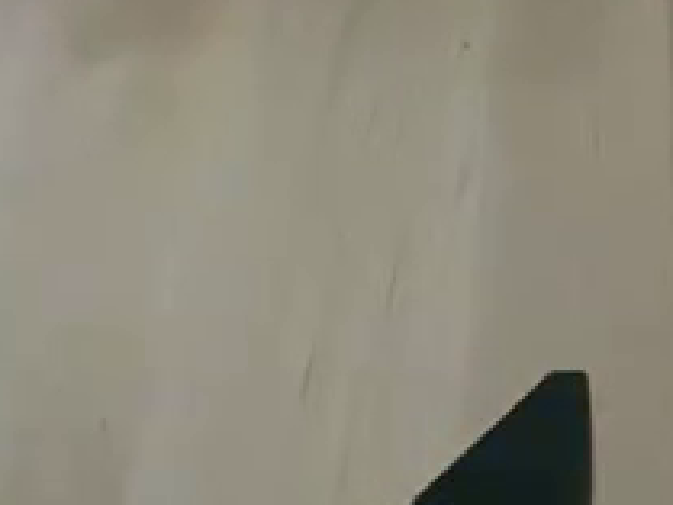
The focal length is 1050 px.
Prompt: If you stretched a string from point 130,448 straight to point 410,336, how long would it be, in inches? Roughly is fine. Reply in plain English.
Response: Estimated: 2 inches.

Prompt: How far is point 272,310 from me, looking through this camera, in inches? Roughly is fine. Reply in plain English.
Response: About 7 inches from the camera.

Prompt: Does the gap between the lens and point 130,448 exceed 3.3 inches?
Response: Yep

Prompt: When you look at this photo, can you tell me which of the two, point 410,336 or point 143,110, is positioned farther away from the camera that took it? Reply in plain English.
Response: Point 143,110 sits farther back.

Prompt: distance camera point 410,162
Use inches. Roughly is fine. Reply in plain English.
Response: Maybe 8 inches.

